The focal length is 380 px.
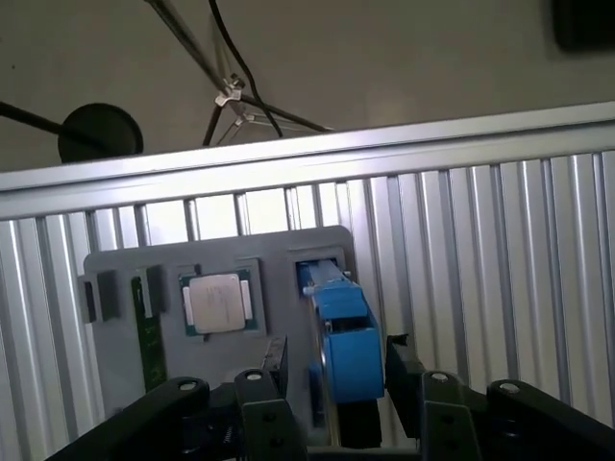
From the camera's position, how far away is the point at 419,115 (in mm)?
1122

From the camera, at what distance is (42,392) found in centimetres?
29.8

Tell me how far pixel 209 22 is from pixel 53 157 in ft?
2.048

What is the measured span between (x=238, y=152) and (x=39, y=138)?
1164 mm

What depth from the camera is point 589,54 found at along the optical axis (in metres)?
1.116

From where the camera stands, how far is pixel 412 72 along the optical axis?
1122 millimetres

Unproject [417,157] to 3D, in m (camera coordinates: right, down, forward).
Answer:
(0.088, -0.063, 0.302)

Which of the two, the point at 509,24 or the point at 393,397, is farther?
the point at 509,24

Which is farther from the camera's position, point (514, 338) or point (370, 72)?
point (370, 72)

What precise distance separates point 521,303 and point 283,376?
0.245m

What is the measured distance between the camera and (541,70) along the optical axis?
44.03 inches

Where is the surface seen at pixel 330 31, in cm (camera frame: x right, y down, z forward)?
(6.8, -60.9, 112.5)

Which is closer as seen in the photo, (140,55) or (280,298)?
(280,298)

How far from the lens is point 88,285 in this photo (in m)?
0.273

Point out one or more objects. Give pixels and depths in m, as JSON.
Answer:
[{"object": "square silvery chip", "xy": [220, 301], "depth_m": 0.281}, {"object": "green memory stick", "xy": [148, 328], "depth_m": 0.280}]

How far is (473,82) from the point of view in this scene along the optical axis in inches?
44.11

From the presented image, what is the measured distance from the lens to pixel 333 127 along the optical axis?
112.2 centimetres

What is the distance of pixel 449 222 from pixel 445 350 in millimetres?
102
